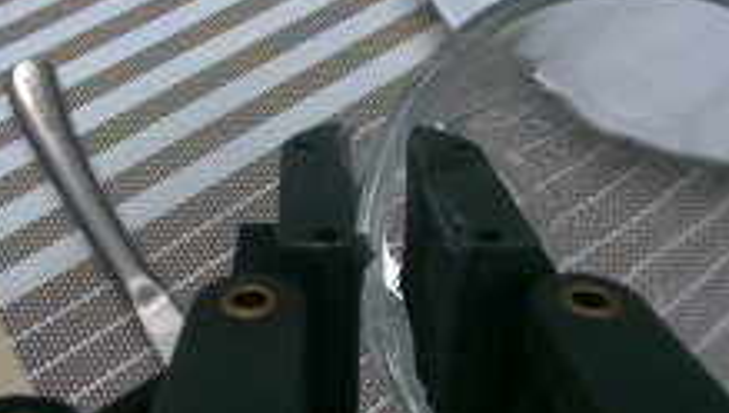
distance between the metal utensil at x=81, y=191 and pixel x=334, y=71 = 9.8 cm
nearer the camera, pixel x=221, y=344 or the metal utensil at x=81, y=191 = Pixel x=221, y=344
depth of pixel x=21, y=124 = 24.5 cm
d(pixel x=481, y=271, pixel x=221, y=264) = 15.5 cm
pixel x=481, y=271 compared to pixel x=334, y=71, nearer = Pixel x=481, y=271
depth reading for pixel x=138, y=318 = 21.3 cm
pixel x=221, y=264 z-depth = 22.3 cm
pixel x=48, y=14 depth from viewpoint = 27.3 cm
